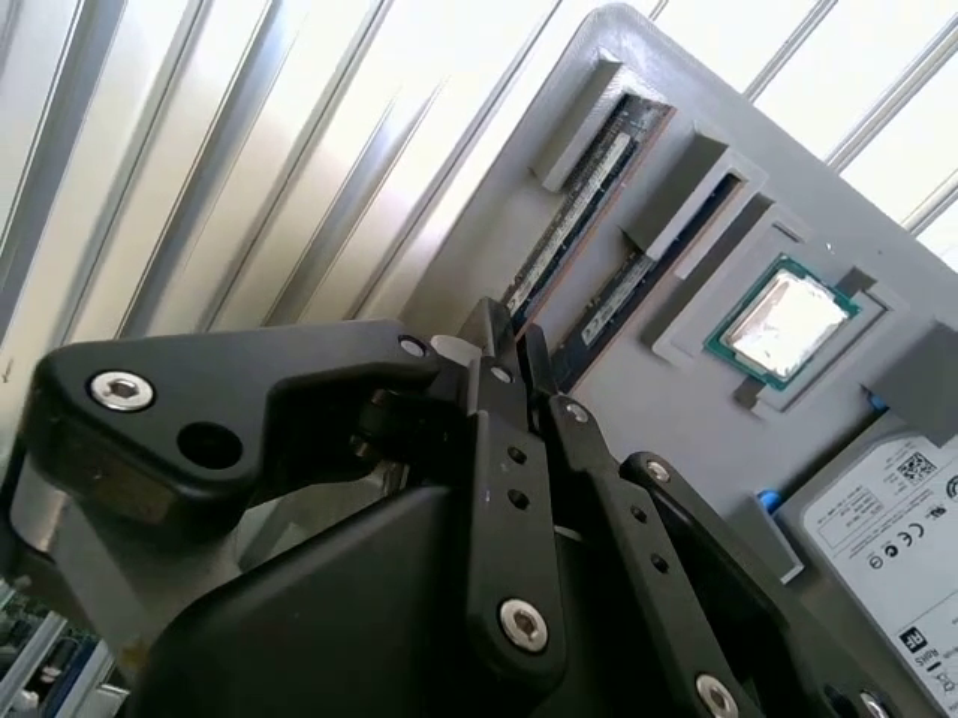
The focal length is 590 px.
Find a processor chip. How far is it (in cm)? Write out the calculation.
Location: (789, 313)
Edges: (743, 370), (821, 281)
Apparent size = √((821 − 743)² + (370 − 281)²) = 118 px
True size ≈ 3.6 cm
Depth = focal length × true size / apparent size = 590 × 3.6 / 118 = 18.0 cm
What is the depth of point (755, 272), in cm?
18.3
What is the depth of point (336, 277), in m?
0.19
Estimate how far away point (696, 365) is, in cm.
20.8
